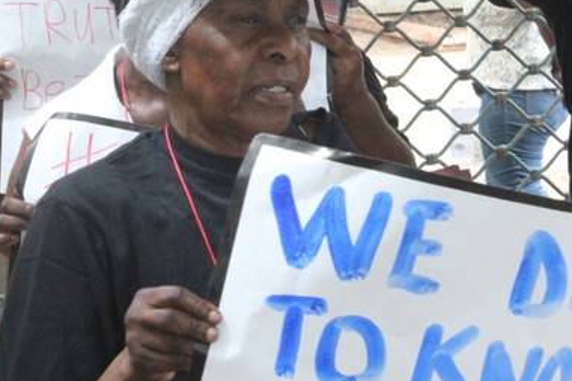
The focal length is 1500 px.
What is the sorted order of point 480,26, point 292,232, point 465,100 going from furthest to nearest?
point 465,100, point 480,26, point 292,232

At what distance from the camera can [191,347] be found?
1603 mm

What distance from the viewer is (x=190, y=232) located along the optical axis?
1.80 meters

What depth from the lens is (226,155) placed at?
189cm

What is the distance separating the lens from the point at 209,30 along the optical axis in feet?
6.20

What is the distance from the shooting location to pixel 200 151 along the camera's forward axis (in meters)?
1.89

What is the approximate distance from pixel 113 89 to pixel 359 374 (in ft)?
3.37

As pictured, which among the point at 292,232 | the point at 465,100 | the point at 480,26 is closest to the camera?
the point at 292,232

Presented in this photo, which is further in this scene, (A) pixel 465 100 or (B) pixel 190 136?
(A) pixel 465 100

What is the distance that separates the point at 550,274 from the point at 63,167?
98cm

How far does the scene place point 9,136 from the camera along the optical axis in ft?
10.2

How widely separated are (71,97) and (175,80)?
0.70 metres

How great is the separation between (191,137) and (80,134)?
593mm

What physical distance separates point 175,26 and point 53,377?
0.48 meters

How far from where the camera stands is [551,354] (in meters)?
1.81

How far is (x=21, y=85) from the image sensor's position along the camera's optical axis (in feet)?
10.5

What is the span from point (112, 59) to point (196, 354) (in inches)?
42.6

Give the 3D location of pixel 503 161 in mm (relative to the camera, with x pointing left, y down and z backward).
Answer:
(-661, -86, -4625)

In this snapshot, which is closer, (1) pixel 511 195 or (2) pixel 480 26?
(1) pixel 511 195

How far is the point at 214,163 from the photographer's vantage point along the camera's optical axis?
1.87 meters

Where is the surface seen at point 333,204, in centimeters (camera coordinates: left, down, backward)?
(-5, 1, -164)

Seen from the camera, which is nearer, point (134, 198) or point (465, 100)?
point (134, 198)

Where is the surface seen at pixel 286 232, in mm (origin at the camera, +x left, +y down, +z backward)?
(-1, 46, -1629)
